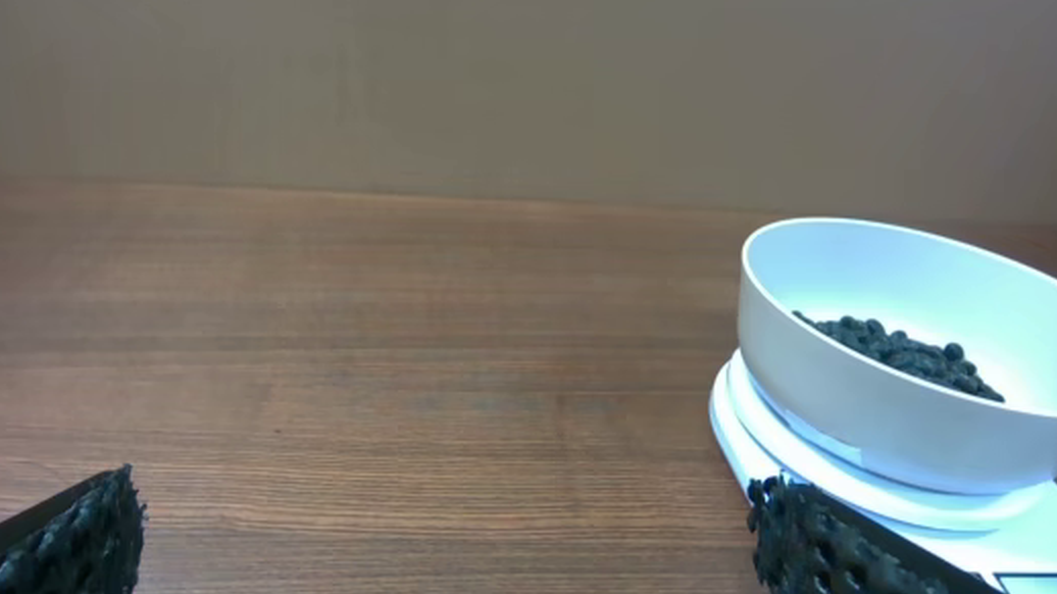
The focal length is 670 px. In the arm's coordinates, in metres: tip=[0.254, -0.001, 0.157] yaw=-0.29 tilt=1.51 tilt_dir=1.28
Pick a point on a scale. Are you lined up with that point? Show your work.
Scale: at (1019, 537)
Where the gripper would land if lowered vertically: below the image
Error right in the image ≈ 0.246 m
Error up in the image ≈ 0.124 m
Image right, in the arm's axes = (cos(yaw), sin(yaw)) = (cos(-0.29), sin(-0.29)) = (0.958, -0.286)
Image up, in the arm's axes = (-sin(yaw), cos(yaw)) = (0.286, 0.958)
Move = error right × image right + error up × image up = 0.246 × (0.958, -0.286) + 0.124 × (0.286, 0.958) = (0.271, 0.048) m
New position = tip + move = (0.254, -0.001) + (0.271, 0.048) = (0.525, 0.047) m
Distance to move = √(0.271² + 0.048²) = 0.275 m
Lined up (within 0.02 m)? 0.275 ≥ 0.02, so no
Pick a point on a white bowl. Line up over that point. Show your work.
White bowl: at (919, 431)
Where the gripper would land if lowered vertically: below the image
Error right in the image ≈ 0.177 m
Error up in the image ≈ 0.123 m
Image right, in the arm's axes = (cos(yaw), sin(yaw)) = (cos(-0.29), sin(-0.29)) = (0.958, -0.286)
Image up, in the arm's axes = (-sin(yaw), cos(yaw)) = (0.286, 0.958)
Move = error right × image right + error up × image up = 0.177 × (0.958, -0.286) + 0.123 × (0.286, 0.958) = (0.205, 0.067) m
New position = tip + move = (0.254, -0.001) + (0.205, 0.067) = (0.459, 0.066) m
Distance to move = √(0.205² + 0.067²) = 0.216 m
Lined up before the move (within 0.02 m)? 0.216 ≥ 0.02, so no
